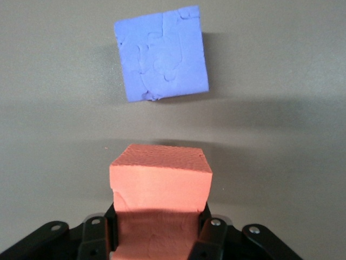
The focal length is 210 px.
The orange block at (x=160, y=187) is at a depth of 13 cm.
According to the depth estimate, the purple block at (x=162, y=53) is 15 cm from the camera.
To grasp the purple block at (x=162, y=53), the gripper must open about 6 cm.
